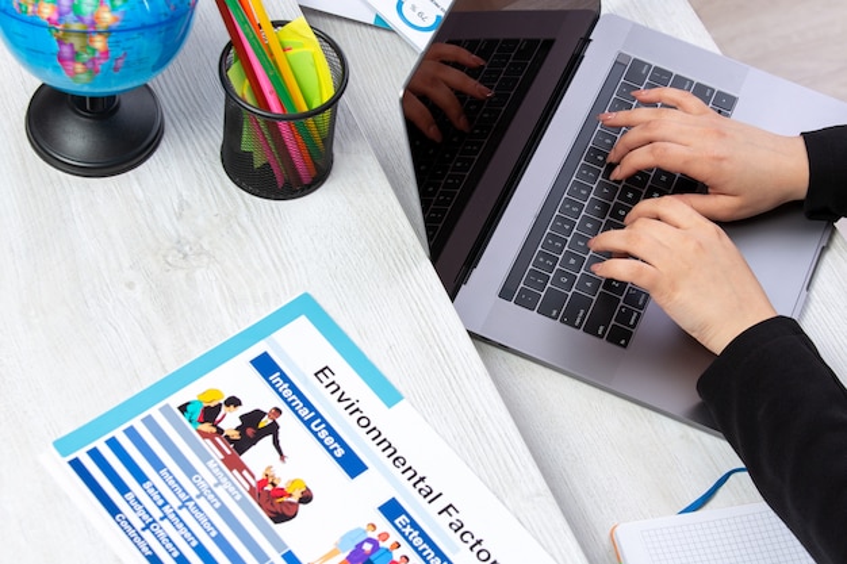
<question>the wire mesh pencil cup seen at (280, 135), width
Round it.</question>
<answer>9 centimetres</answer>
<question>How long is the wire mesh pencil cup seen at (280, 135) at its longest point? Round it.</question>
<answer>13 centimetres</answer>
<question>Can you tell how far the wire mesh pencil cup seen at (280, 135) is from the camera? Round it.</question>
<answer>112 centimetres</answer>
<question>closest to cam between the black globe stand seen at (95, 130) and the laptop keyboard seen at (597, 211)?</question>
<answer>the black globe stand</answer>
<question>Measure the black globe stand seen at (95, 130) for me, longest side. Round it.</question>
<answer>10 centimetres</answer>
